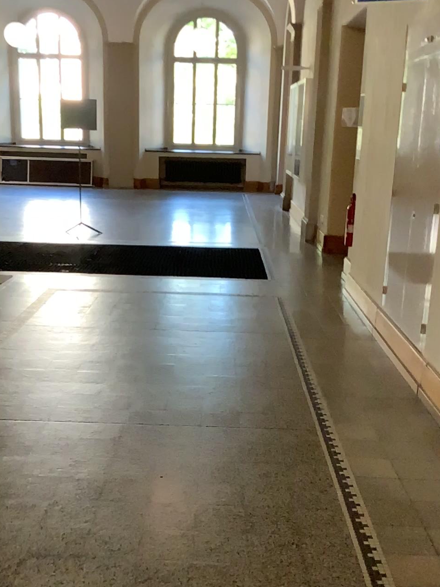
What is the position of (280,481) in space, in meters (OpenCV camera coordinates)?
(0.27, 0.83, 3.23)

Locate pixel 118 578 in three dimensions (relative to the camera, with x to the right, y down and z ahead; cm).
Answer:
(-35, 98, 249)

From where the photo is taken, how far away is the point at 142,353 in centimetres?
479

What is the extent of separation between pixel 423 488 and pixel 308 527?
0.65 m

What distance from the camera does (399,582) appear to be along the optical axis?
2.53 meters

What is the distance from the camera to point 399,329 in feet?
15.3

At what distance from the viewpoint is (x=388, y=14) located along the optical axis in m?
4.57

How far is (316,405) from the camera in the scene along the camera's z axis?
4.12 meters

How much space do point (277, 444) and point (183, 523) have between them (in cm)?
90

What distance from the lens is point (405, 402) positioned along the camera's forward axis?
4.25 meters

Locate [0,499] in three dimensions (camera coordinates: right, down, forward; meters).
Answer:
(-0.89, 0.84, 2.96)

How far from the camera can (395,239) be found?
4816 millimetres

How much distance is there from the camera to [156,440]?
3.63 metres

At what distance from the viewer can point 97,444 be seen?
3553mm
